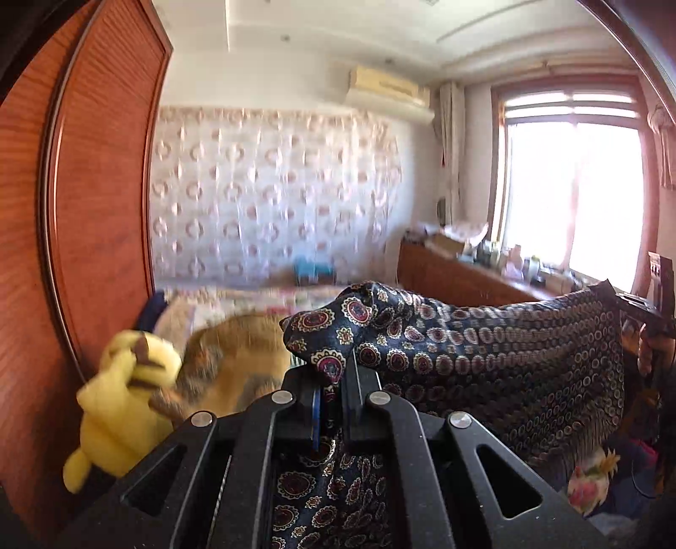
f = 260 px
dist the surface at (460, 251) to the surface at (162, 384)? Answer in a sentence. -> Measured in 3D, the distance from the surface at (460, 251) to the surface at (162, 384) is 1.95 m.
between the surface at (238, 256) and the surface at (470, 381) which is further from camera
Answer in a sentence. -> Looking at the surface at (238, 256) and the surface at (470, 381), the one further back is the surface at (238, 256).
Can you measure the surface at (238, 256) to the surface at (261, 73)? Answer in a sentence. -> Measured point to point, the surface at (238, 256) and the surface at (261, 73) are 1.58 m apart.
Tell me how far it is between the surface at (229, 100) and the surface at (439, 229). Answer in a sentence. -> The real-world distance between the surface at (229, 100) and the surface at (439, 229) is approximately 2.03 m.
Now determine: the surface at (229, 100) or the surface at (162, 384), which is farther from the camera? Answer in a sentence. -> Of the surface at (229, 100) and the surface at (162, 384), the one sitting further away is the surface at (229, 100).
